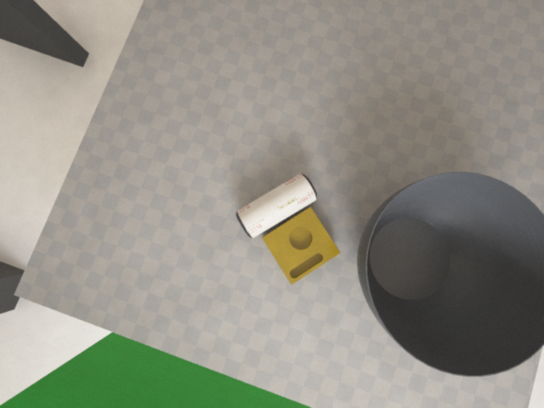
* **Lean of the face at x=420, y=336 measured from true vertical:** 24°
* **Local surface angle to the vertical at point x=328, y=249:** 90°
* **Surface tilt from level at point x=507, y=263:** 69°
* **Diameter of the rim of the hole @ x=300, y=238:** 3.9 cm
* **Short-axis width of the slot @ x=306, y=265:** 1.5 cm
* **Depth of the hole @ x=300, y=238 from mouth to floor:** 0.9 cm
